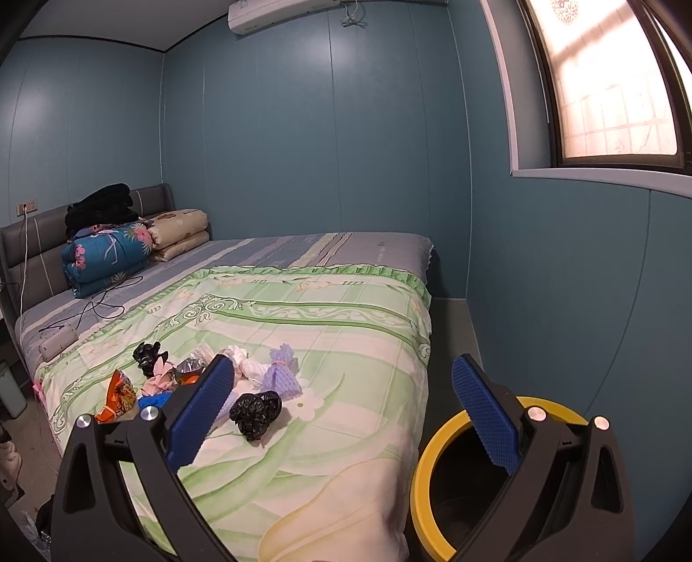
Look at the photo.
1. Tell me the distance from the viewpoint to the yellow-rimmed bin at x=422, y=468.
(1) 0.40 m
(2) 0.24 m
2
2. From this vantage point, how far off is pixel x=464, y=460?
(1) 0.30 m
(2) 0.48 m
1
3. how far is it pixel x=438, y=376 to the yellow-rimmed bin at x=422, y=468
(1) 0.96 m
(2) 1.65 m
1
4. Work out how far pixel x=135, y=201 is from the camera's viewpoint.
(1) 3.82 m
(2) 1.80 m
2
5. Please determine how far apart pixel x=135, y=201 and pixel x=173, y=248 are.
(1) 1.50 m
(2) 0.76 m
2
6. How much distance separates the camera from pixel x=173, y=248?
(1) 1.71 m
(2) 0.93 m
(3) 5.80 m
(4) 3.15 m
1
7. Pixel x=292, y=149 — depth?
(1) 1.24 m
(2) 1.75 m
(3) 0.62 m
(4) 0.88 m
2
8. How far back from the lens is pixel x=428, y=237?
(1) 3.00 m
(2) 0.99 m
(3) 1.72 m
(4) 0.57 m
3
